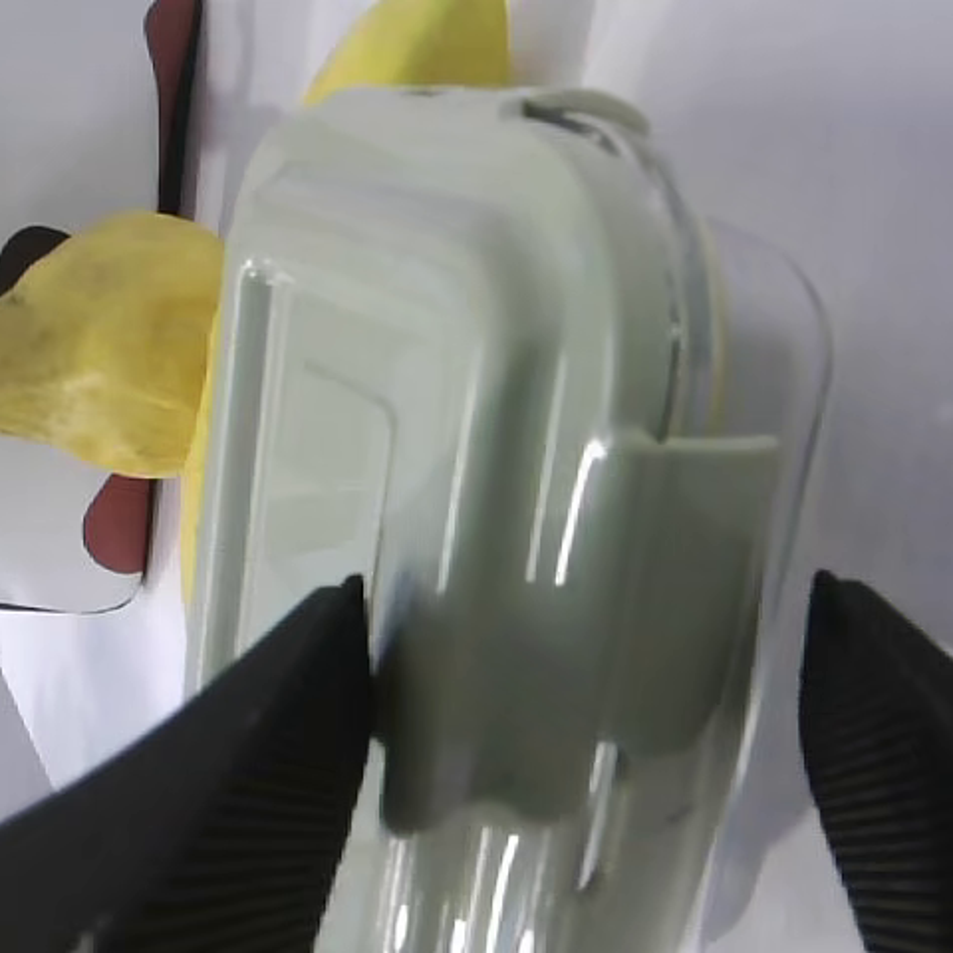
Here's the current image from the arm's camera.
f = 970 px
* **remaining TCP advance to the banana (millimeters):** 93
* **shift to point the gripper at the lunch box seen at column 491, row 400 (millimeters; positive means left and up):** [9, 39]
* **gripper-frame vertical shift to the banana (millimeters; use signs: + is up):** 66
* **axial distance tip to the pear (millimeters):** 136
